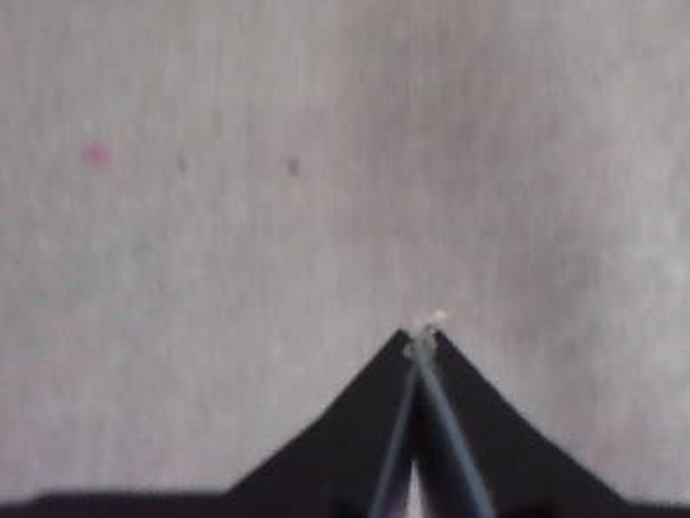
Estimate depth: the spot at pixel (304, 134).
Estimated at 40.4 centimetres.
I'd like the distance from the camera to the spot at pixel (234, 16).
The depth is 40.7 centimetres.
please estimate depth for the spot at pixel (151, 371)
Roughly 36.5 centimetres from the viewpoint.
what is distance of the spot at pixel (25, 497) to the camera
That's 34.5 centimetres.
Farther one, the spot at pixel (395, 343) or the spot at pixel (641, 179)?
The spot at pixel (641, 179) is further away.
